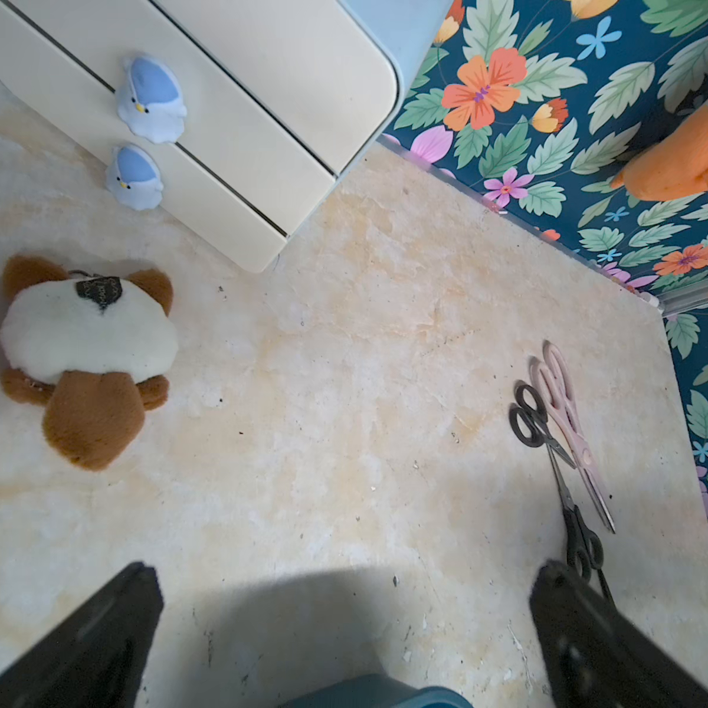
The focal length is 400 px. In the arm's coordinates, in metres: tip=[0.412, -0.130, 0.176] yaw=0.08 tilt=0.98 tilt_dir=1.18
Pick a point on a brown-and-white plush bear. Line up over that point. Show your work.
Brown-and-white plush bear: pixel (89, 340)
Going straight down, the gripper lands at: (194, 545)
Offset right in the image ≈ -0.067 m
Offset up in the image ≈ 0.086 m
Image right, in the arm's axes = (cos(yaw), sin(yaw)) = (cos(0.08), sin(0.08)) = (0.997, 0.080)
Image up, in the arm's axes = (-sin(yaw), cos(yaw)) = (-0.080, 0.997)
Move = offset right × image right + offset up × image up = -0.067 × (0.997, 0.080) + 0.086 × (-0.080, 0.997) = (-0.074, 0.080) m
Target = tip + move = (0.412, -0.130) + (-0.074, 0.080) = (0.338, -0.050) m
Distance to move = √((-0.074)² + 0.080²) = 0.109 m
Lined up before the move (within 0.02 m)? 0.109 ≥ 0.02, so no
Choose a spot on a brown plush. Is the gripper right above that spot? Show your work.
Brown plush: pixel (93, 404)
Going straight down, the gripper lands at: (194, 545)
Offset right in the image ≈ -0.061 m
Offset up in the image ≈ 0.058 m
Image right, in the arm's axes = (cos(yaw), sin(yaw)) = (cos(0.08), sin(0.08)) = (0.997, 0.080)
Image up, in the arm's axes = (-sin(yaw), cos(yaw)) = (-0.080, 0.997)
Move = offset right × image right + offset up × image up = -0.061 × (0.997, 0.080) + 0.058 × (-0.080, 0.997) = (-0.065, 0.053) m
Target = tip + move = (0.412, -0.130) + (-0.065, 0.053) = (0.347, -0.077) m
Distance to move = √((-0.065)² + 0.053²) = 0.084 m
Lined up (within 0.02 m)? 0.084 ≥ 0.02, so no
